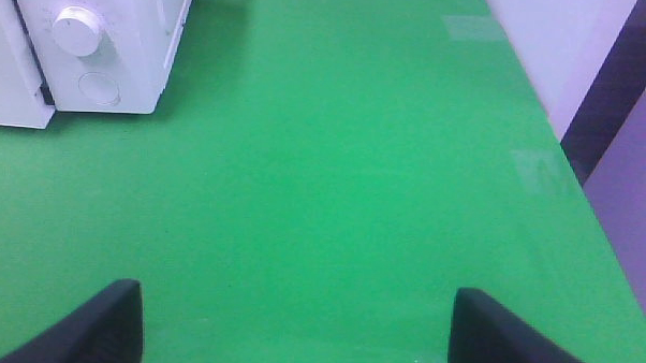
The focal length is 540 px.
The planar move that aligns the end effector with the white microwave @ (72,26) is 0.175 m left and 0.034 m up.
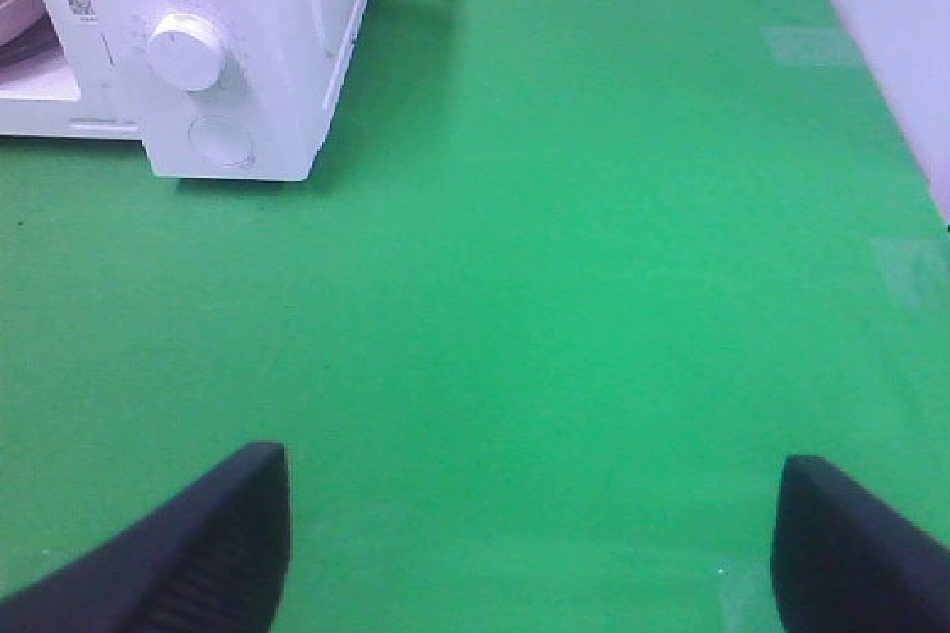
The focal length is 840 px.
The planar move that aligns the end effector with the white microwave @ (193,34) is 0.167 m left and 0.038 m up.
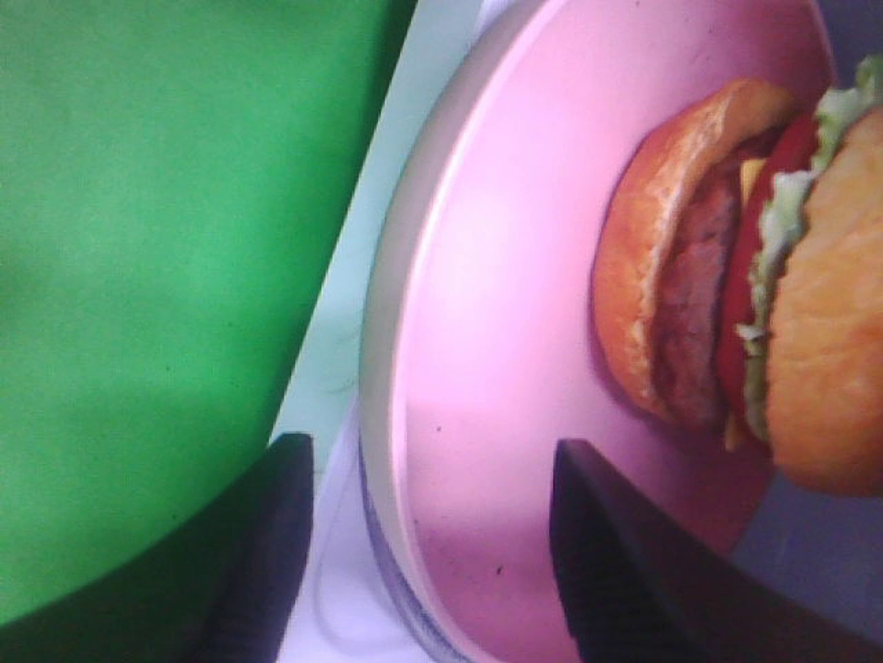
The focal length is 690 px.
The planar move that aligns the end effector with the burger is 0.084 m right and 0.011 m up.
